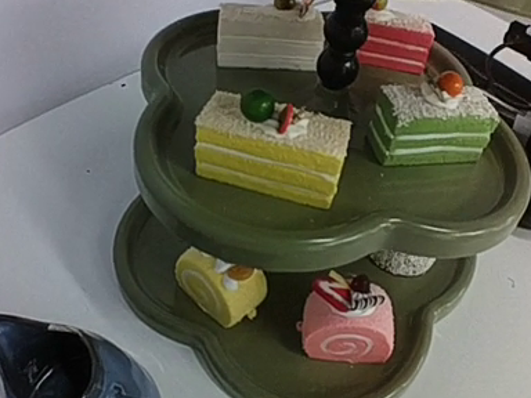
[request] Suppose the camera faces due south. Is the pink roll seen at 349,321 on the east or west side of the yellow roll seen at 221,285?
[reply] West.
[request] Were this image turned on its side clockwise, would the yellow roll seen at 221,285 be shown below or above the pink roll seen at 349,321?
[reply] Above.
